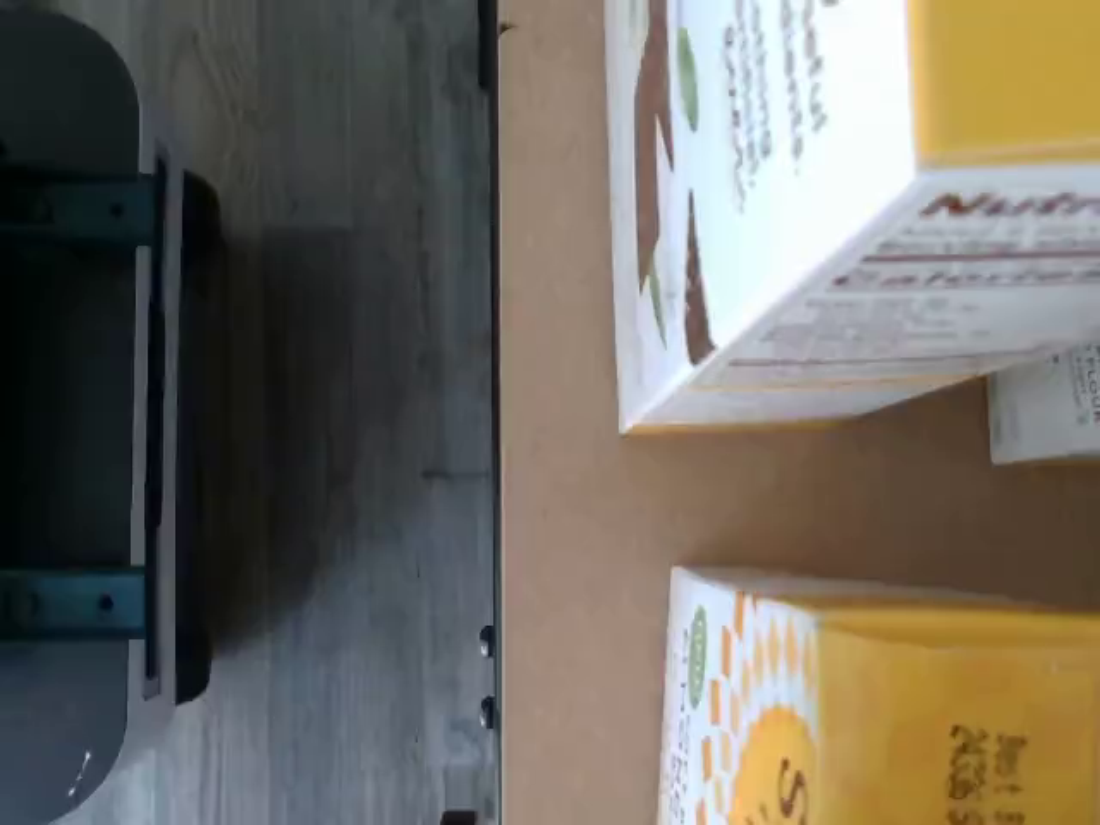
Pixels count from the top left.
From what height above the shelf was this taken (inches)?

10.2 inches

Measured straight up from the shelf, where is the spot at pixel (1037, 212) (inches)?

7.4 inches

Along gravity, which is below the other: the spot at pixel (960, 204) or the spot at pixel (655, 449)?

the spot at pixel (655, 449)

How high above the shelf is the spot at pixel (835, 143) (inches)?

7.3 inches

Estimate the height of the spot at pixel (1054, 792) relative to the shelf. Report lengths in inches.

5.4 inches

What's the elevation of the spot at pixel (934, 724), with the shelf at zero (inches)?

5.4 inches

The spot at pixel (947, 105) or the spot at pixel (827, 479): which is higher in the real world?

the spot at pixel (947, 105)

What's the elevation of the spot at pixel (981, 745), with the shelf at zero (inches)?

5.4 inches

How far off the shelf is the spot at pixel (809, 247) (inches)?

6.9 inches

